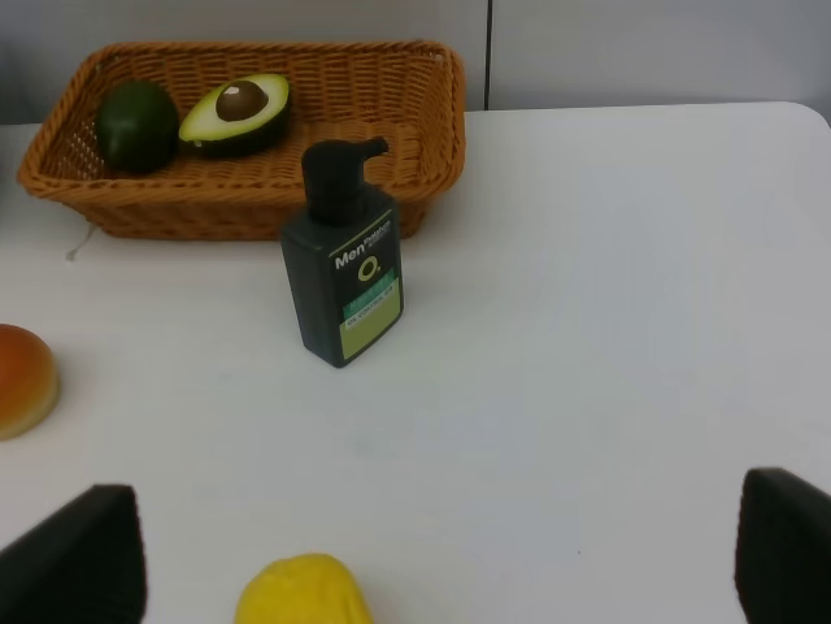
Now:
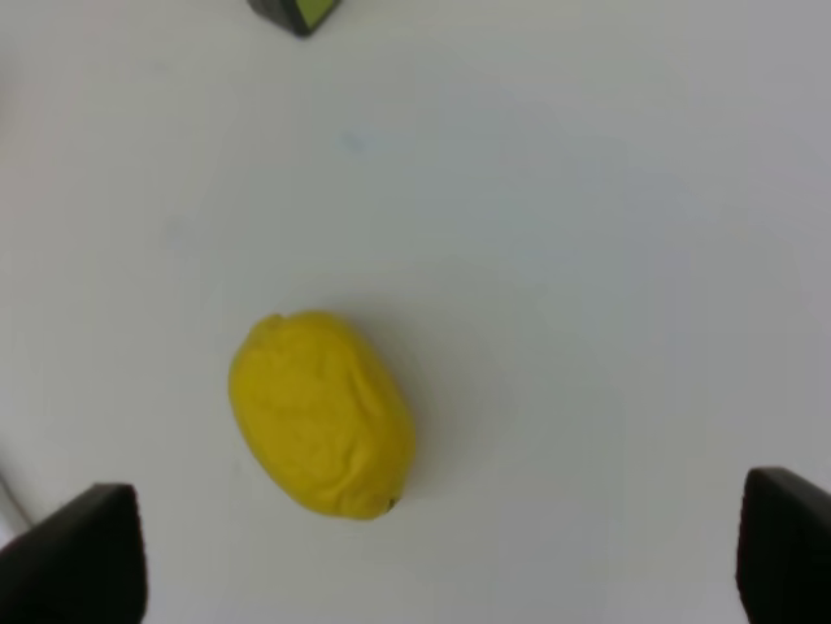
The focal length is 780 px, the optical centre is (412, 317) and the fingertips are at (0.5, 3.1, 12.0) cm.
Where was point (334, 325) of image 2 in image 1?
[336, 563]
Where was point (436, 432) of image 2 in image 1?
out of view
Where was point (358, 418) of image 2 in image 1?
out of view
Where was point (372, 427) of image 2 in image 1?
out of view
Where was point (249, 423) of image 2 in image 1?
out of view
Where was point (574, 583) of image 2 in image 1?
out of view
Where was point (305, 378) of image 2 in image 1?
[308, 599]
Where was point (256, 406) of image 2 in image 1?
[262, 617]
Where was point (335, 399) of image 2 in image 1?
[332, 616]
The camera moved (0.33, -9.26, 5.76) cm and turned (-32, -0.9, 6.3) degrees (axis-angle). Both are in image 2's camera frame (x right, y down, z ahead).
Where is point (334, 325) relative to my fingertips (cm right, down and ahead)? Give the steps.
Same point in image 1: (336, 563)
Lens distortion: small
Without the rotation = (336, 563) rotated by (32, 0.9, -6.3) degrees = (353, 122)
Parallax in y = 122 - 325 = -203 px
Pixels from centre = 122 - 317 = -195 px
Depth = (focal length * move down - pixels from centre * move ahead) / parallax = (780 * (-9.26) - (-195) * 5.76) / (-203) = (-7222.8 - (-1123.2)) / (-203) = -6099.6 / (-203) = 30.0 cm
Right of the camera = (x - centre x) * depth / focal length = (334 - 412) * 30.0 / 780 = -3.0 cm
Down from the camera = (y - centre y) * depth / focal length = (325 - 317) * 30.0 / 780 = 0.3 cm
Offset = (right, down, depth) - fingertips = (-3.0, 0.3, 30.0) - (0.5, 3.1, 12.0) = (-3.5, -2.8, 18.0) cm
Between the fingers? no
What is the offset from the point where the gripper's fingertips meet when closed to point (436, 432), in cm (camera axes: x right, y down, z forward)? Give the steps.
Same point in image 1: out of view, so can't triangulate
Estimated depth: about 32.6 cm
Right of the camera = (x - centre x) * depth / focal length = (436 - 412) * 32.6 / 780 = 1.0 cm
Down from the camera = (y - centre y) * depth / focal length = (432 - 317) * 32.6 / 780 = 4.8 cm
Offset = (right, down, depth) - fingertips = (1.0, 4.8, 32.6) - (0.5, 3.1, 12.0) = (0.5, 1.7, 20.6) cm
Between the fingers? no
